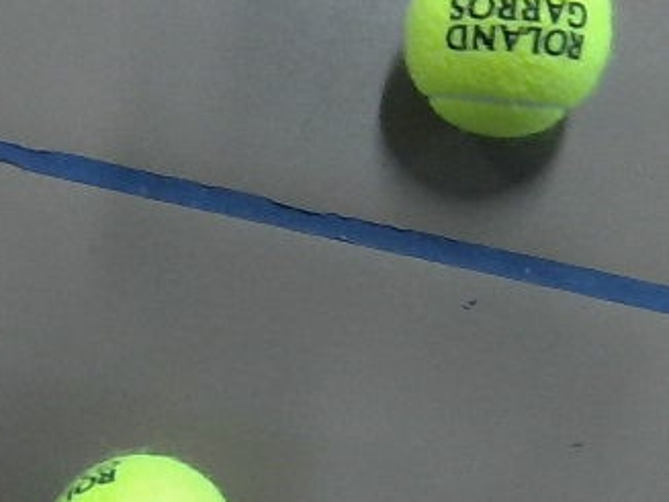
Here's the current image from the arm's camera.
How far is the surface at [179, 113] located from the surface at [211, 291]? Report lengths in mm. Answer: 70
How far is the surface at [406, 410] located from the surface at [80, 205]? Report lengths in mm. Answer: 147
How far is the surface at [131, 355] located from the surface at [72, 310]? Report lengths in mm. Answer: 29
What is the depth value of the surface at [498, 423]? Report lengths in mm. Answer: 356
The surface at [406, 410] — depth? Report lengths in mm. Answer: 356
